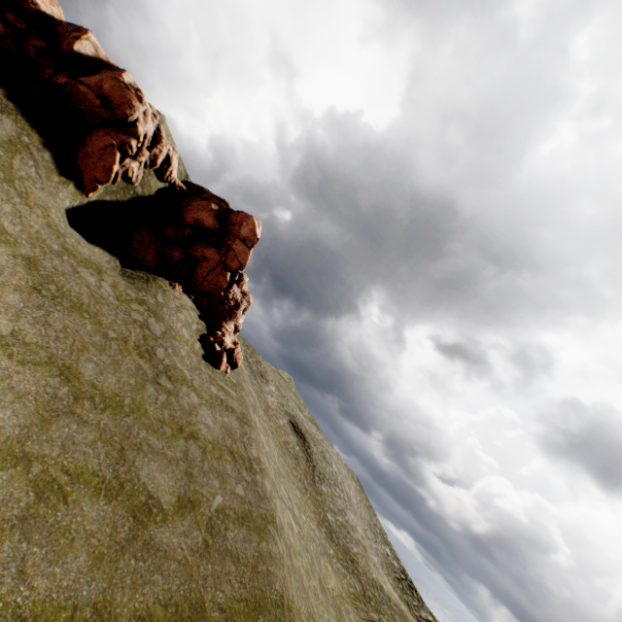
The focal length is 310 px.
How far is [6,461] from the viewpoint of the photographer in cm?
773

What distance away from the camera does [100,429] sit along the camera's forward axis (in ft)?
35.0

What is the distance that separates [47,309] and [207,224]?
45.5ft

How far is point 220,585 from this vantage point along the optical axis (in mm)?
10727

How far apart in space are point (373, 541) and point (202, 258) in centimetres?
4467

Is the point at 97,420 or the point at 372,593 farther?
the point at 372,593

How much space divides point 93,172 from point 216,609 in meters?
20.0

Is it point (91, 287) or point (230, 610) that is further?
point (91, 287)

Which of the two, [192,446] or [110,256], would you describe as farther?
[110,256]

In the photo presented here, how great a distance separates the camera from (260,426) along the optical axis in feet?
75.0

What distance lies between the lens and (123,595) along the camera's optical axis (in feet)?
27.2

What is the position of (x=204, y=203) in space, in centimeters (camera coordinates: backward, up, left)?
(-2416, 834, 827)

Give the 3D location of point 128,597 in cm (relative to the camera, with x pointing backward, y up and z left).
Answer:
(-837, -770, 490)

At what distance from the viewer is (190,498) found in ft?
39.8

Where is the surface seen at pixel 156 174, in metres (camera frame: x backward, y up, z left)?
(-21.84, 9.59, 10.82)

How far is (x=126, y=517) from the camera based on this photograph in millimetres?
9641

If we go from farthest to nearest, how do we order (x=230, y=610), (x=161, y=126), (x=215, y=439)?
(x=161, y=126) > (x=215, y=439) > (x=230, y=610)

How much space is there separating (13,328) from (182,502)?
27.0ft

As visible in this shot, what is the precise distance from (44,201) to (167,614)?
16.4m

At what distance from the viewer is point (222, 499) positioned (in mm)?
13461

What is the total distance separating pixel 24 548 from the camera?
7.11 meters

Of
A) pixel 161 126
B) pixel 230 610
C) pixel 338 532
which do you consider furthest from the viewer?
pixel 338 532

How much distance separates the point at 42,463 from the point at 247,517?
8695mm
